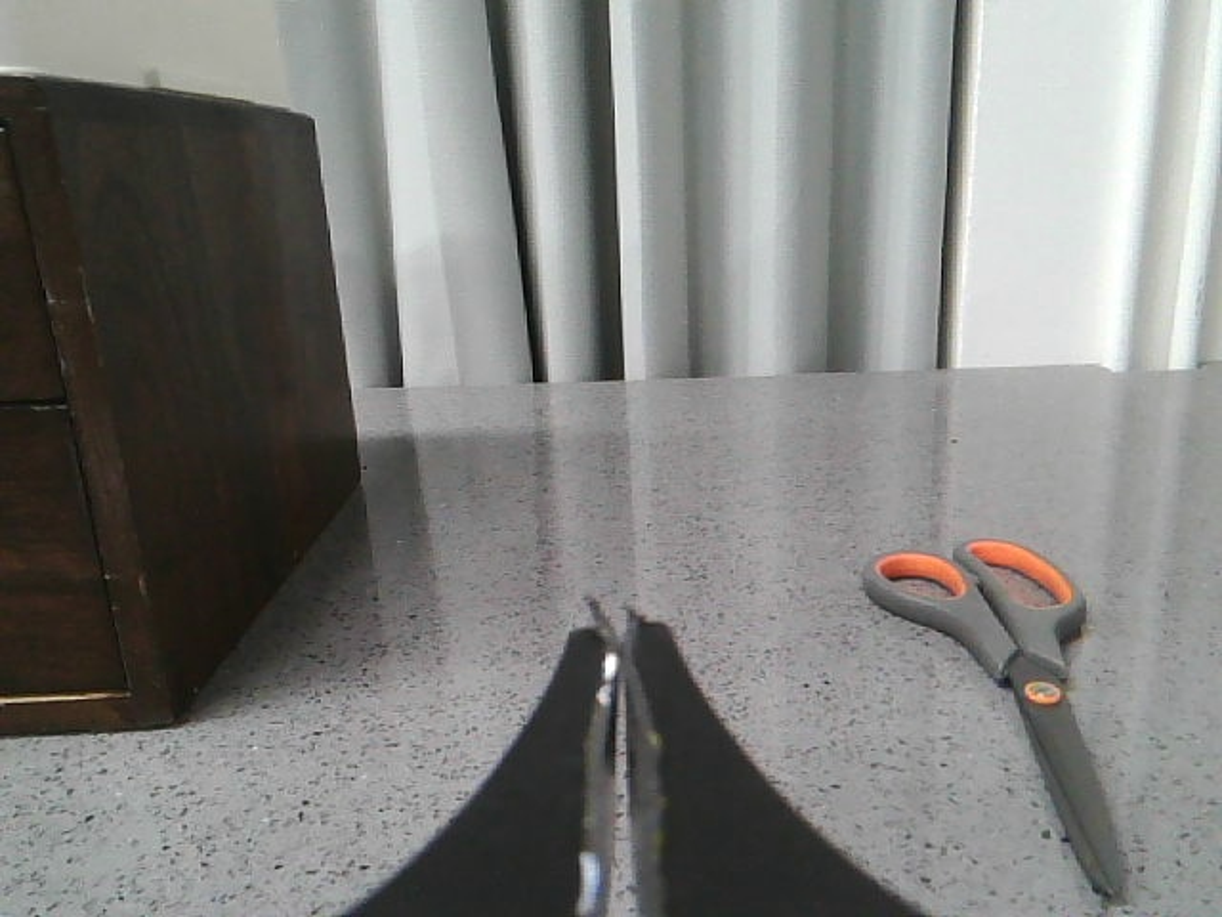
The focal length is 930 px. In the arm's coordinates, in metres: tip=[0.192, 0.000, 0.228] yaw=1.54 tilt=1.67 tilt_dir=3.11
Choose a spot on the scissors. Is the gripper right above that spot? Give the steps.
Scissors: at (1012, 669)
Where the gripper would land: below the image
Offset right in the image ≈ 0.126 m
Offset up in the image ≈ 0.178 m
Image right, in the arm's axes = (cos(yaw), sin(yaw)) = (cos(1.54), sin(1.54)) = (0.031, 1.000)
Image up, in the arm's axes = (-sin(yaw), cos(yaw)) = (-1.000, 0.031)
Move = offset right * image right + offset up * image up = 0.126 * (0.031, 1.000) + 0.178 * (-1.000, 0.031) = (-0.174, 0.132) m
Goal = tip + move = (0.192, 0.000) + (-0.174, 0.132) = (0.018, 0.132) m
Length of the move = sqrt((-0.174)^2 + 0.132^2) = 0.218 m
Lined up (within 0.02 m)? 0.218 >= 0.02, so no
